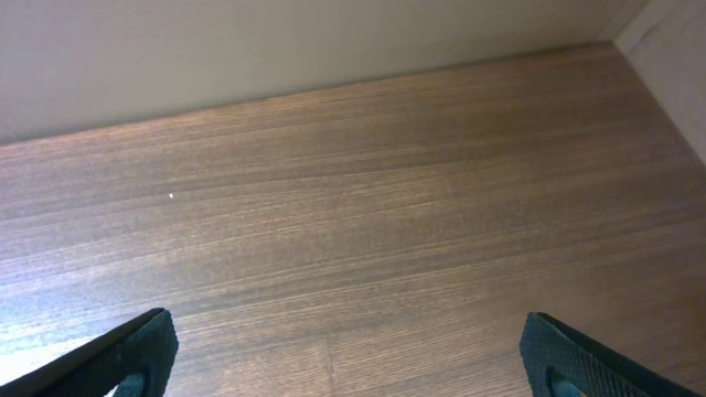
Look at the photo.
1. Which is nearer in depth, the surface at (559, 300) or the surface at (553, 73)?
surface at (559, 300)
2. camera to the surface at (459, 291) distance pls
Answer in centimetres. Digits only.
35.2
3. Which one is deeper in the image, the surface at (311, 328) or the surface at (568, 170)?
surface at (568, 170)
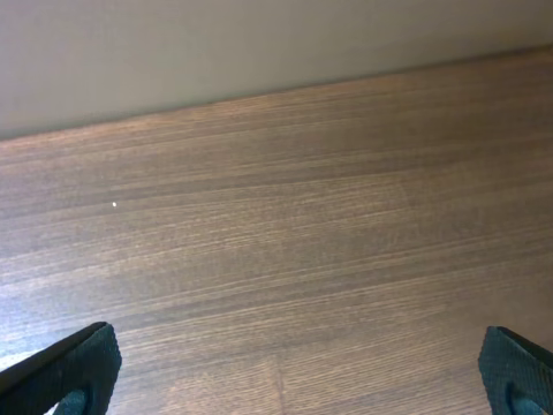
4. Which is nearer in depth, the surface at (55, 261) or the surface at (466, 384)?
surface at (466, 384)
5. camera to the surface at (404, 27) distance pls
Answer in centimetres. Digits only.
40.6
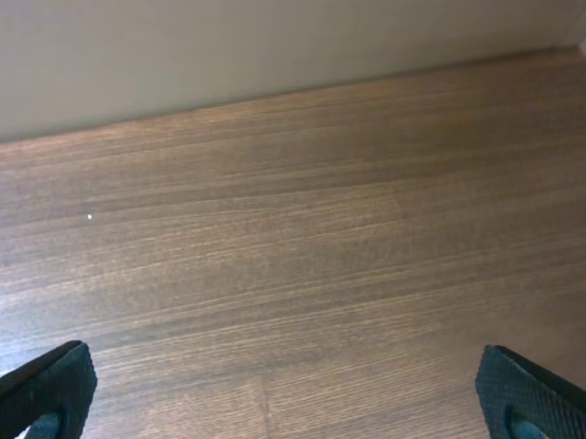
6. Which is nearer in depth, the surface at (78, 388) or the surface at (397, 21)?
surface at (78, 388)
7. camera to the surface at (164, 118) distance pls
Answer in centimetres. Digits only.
43.0
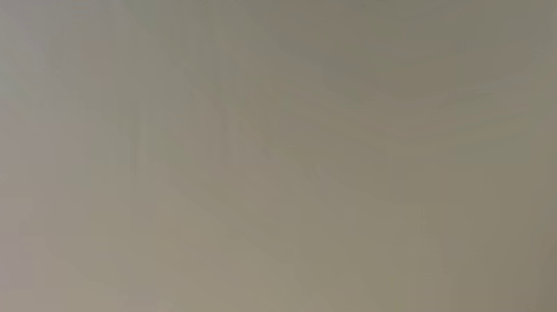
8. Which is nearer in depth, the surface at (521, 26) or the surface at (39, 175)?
surface at (521, 26)
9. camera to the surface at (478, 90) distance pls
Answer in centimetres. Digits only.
58.4
